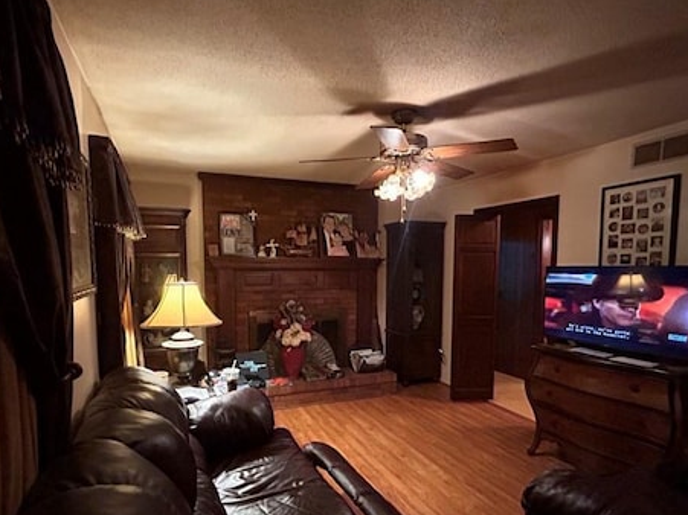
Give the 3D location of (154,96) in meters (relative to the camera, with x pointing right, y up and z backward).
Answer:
(-1.06, 0.88, -2.28)

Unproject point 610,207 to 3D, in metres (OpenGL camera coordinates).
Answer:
(1.94, 0.34, -3.10)

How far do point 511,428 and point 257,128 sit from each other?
3.07 metres

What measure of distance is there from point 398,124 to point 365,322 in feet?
9.41

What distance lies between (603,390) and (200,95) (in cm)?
291

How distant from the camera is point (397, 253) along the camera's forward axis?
4.60m

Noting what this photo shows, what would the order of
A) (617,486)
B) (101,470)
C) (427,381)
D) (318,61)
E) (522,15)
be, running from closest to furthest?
(101,470), (617,486), (522,15), (318,61), (427,381)

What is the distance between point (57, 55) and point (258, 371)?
9.94 feet

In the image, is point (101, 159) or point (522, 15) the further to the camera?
point (101, 159)

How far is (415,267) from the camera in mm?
4575

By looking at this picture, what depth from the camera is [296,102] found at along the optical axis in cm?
237

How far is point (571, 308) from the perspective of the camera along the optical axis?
2.90 meters

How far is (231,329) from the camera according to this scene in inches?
170

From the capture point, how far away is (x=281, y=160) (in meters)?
3.78

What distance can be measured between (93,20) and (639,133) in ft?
10.7

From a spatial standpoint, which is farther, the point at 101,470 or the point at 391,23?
the point at 391,23

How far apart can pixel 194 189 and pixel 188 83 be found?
238 cm

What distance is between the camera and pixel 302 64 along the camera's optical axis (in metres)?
1.94

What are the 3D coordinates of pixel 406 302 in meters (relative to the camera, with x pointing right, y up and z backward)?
(0.68, -0.53, -4.47)

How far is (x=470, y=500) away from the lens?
223 centimetres

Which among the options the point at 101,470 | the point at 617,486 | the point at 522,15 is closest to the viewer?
the point at 101,470

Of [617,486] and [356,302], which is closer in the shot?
[617,486]

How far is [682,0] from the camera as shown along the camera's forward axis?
1.55 m
